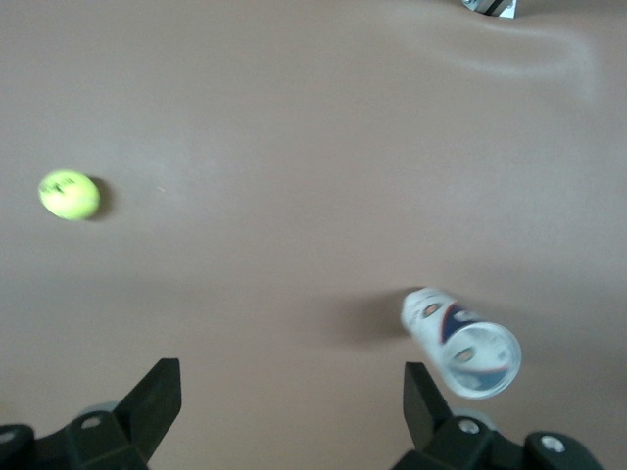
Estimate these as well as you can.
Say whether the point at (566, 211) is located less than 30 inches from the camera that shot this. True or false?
True
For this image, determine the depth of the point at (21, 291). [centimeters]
59.1
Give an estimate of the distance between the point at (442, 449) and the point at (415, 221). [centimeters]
50.2
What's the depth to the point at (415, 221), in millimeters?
574
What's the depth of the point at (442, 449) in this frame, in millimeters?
93
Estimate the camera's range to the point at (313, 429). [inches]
23.5
